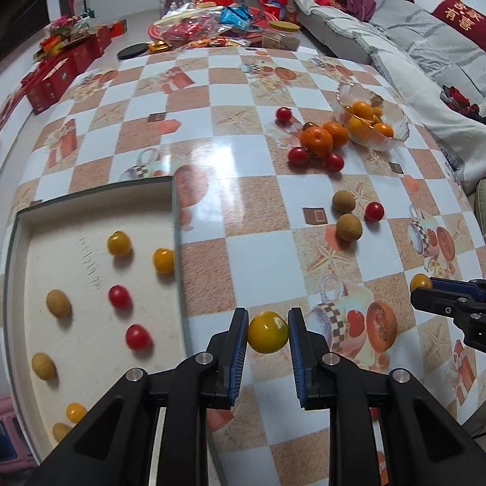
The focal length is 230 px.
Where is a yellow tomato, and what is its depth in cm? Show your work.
Pixel: (268, 332)
Endpoints: (252, 348), (282, 318)
Apparent size = √((282 − 252)² + (348 − 318)²) = 42 px
Physical size ≈ 2.1 cm
Distance = focal length × physical size ÷ apparent size = 230 × 2.1 ÷ 42 = 11.5 cm
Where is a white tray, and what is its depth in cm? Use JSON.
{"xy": [79, 239], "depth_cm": 17.3}
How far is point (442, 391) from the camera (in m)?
0.192
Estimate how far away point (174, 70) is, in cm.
28.5
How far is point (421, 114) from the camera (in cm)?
73.8
